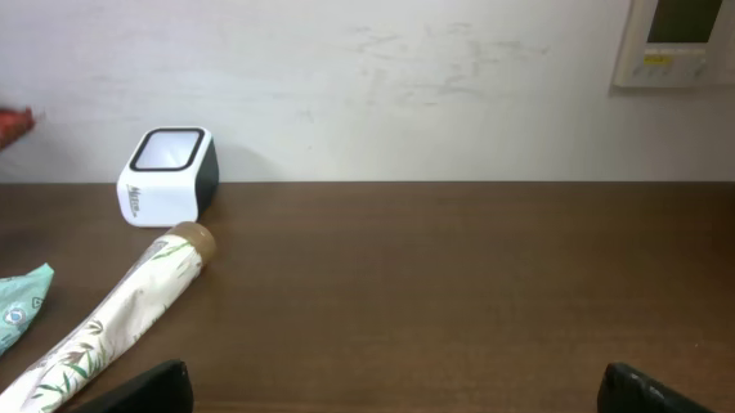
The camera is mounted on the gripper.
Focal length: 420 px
Is the light green wipes packet on the gripper's right or left side? Tell me briefly.
Relative to my fingers, the light green wipes packet is on my left.
What's the depth of the light green wipes packet in this frame? Tell me briefly.
In camera coordinates, the light green wipes packet has a depth of 333 millimetres.
